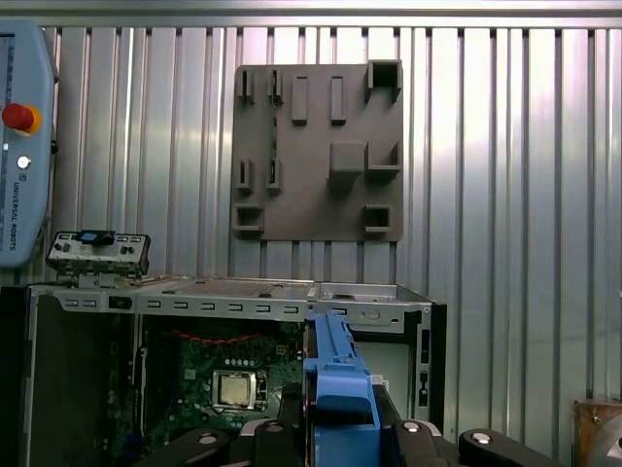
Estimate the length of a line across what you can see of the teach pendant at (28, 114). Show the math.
Real size: about 28.7 cm
Edge pixels: (28, 21), (28, 260)
Size in the image = 260 - 21 = 239 px
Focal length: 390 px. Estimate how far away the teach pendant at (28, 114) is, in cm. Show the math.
Distance = focal length * real size / size in the image = 390 * 28.7 / 239 = 46.8 cm
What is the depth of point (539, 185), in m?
0.468
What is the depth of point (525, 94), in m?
0.471
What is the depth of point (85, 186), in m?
0.487
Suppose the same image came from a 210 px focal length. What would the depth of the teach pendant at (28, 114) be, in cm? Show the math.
Distance = focal length * real size / size in the image = 210 * 28.7 / 239 = 25.2 cm
